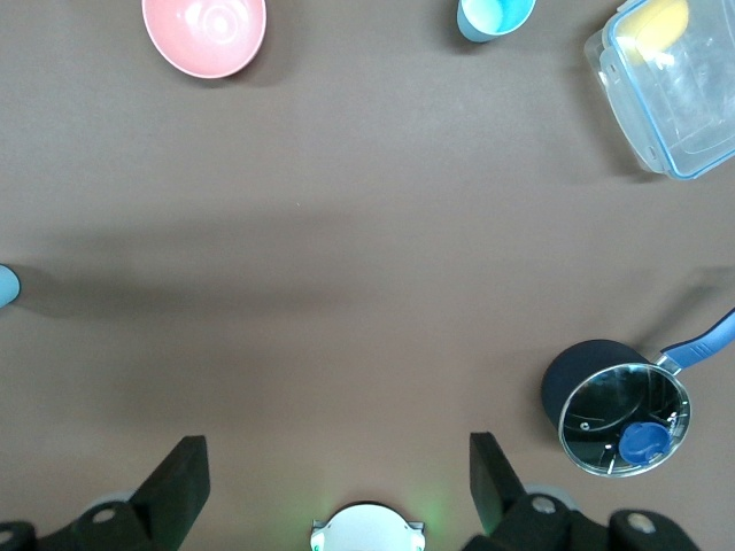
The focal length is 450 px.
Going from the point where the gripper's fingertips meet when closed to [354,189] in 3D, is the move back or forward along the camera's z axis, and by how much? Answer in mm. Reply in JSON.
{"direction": "forward", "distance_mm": 417}

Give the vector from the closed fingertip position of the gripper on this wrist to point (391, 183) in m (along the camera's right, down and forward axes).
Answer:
(0.038, -0.182, 0.414)

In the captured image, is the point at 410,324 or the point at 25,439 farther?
the point at 25,439

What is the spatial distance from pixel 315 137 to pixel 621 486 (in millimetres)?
709

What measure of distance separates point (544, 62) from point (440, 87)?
5.09 inches

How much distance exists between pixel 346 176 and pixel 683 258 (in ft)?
1.546

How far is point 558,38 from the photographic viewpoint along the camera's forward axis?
0.529 metres

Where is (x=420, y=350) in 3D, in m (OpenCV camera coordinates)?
(0.073, 0.106, 0.643)

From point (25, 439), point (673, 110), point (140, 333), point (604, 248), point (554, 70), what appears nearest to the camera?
point (673, 110)

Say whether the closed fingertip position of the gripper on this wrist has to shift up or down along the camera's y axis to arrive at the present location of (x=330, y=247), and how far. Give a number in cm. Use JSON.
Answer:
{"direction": "up", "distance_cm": 10.0}

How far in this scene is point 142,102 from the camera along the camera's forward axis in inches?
21.84

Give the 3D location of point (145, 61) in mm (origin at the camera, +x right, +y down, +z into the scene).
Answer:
(-277, -266, 542)

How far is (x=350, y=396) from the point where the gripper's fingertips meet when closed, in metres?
0.515

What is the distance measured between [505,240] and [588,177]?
0.131m

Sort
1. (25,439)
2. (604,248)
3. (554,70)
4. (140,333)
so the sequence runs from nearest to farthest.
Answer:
(554,70)
(604,248)
(140,333)
(25,439)

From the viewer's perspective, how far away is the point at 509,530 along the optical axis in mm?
94

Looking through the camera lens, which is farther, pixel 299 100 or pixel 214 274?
pixel 214 274

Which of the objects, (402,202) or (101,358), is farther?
(101,358)

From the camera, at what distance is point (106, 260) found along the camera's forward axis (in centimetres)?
61.1

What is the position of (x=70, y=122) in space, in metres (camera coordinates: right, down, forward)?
(-0.383, -0.198, 0.562)

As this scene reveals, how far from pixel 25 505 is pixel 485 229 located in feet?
2.805

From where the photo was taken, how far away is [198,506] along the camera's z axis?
141 mm

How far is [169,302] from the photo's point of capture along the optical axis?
628 mm

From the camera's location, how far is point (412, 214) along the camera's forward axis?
0.589 metres

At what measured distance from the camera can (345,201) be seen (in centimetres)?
58.5

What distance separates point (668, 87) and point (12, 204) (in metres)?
0.828

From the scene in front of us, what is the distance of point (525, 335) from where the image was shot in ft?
2.079
